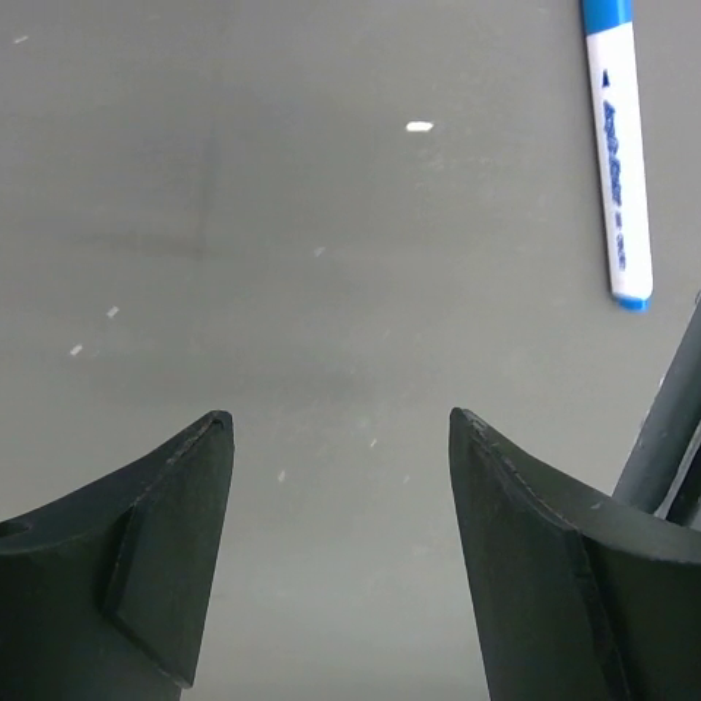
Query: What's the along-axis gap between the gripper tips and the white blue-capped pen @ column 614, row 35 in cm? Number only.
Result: 9.7
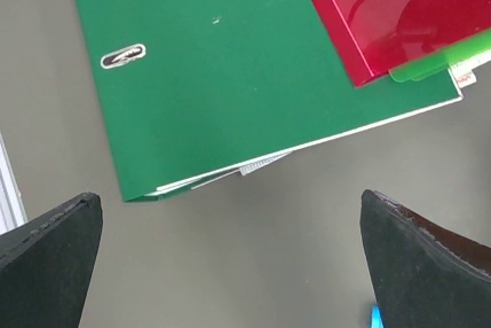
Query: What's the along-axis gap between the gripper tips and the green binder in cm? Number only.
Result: 20.1
